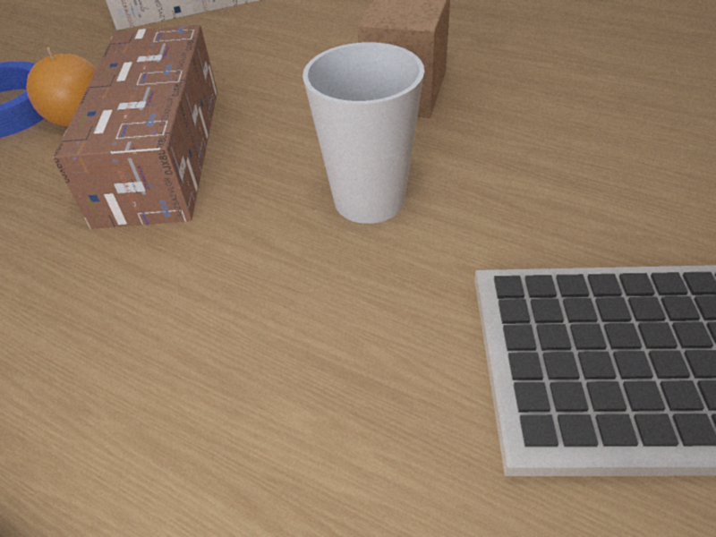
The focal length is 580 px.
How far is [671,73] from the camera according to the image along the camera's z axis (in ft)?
1.775

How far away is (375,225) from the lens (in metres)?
0.422

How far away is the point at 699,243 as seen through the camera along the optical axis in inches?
15.49

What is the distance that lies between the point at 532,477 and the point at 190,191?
0.995 ft

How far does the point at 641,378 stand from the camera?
1.015ft

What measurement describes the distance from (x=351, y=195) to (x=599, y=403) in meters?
0.204

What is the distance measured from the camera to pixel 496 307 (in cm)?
34.8

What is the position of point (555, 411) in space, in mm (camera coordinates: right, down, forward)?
(101, 73, 300)

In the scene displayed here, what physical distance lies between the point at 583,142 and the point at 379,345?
0.258 m

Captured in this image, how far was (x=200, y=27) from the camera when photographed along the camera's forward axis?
0.510 m

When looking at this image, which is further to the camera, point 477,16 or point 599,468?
point 477,16

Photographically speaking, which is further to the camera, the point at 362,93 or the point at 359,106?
the point at 362,93

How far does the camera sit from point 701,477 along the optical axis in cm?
28.7

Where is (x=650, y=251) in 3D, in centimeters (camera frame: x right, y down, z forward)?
(19.6, -1.2, 39.1)

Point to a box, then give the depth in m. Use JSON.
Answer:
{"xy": [141, 130], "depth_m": 0.403}

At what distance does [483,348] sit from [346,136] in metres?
0.153

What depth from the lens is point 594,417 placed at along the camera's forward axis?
0.973 ft

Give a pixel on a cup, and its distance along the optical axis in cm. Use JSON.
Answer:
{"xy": [365, 129], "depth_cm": 35.5}

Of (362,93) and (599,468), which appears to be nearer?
(599,468)
